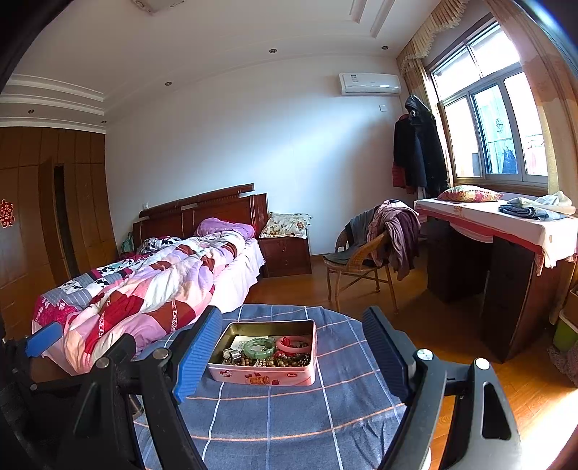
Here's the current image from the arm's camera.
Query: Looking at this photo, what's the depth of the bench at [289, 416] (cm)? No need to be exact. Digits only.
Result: 27
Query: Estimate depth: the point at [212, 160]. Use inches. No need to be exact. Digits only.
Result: 100
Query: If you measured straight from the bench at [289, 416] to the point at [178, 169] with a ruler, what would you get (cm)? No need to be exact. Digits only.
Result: 308
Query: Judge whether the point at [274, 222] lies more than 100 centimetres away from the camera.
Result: Yes.
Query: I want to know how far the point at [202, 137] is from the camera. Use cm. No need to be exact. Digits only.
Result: 247
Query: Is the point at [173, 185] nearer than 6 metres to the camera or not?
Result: Yes.
